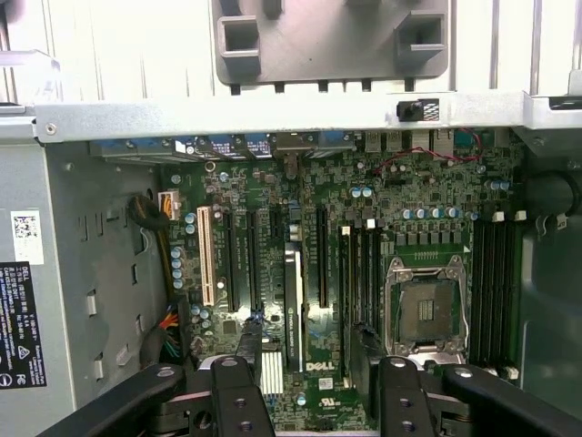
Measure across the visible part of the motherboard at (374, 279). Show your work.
True size ≈ 29.2 cm
Edge pixels: (173, 285), (494, 277)
Apparent size = sqrt((494 - 173)^2 + (285 - 277)^2) = 321 px
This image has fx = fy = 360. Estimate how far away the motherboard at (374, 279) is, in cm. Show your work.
Distance = focal length * true size / apparent size = 360 * 29.2 / 321 = 32.7 cm
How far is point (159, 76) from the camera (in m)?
0.322
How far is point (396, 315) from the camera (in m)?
0.331
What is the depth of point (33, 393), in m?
0.179
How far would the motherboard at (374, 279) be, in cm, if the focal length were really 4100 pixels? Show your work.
Distance = focal length * true size / apparent size = 4100 * 29.2 / 321 = 373.0 cm
